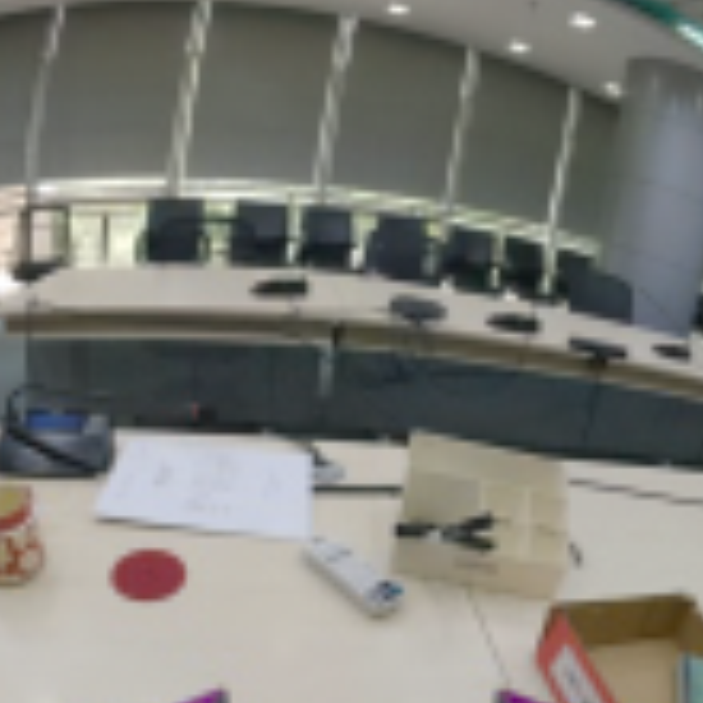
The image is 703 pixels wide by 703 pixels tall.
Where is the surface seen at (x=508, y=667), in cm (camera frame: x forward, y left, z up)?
(49.8, -16.6, -32.2)

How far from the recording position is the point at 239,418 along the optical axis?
2.352m

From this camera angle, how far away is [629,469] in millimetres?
1043

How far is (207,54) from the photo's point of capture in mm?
4544

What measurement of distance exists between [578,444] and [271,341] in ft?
5.447

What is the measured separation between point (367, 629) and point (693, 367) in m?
2.353

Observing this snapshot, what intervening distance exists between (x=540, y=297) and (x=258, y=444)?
5654mm

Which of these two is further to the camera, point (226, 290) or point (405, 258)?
point (405, 258)

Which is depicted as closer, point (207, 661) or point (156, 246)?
point (207, 661)

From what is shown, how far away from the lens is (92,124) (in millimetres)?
4416

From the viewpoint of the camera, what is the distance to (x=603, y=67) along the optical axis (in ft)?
14.904

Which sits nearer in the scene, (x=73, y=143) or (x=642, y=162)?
(x=642, y=162)

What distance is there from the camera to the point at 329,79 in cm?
496.2

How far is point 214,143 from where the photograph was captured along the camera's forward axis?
15.968ft

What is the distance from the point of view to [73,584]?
531mm

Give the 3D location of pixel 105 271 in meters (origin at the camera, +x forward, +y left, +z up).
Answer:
(2.428, 1.135, 0.426)

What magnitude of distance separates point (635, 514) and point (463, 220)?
17.436 feet
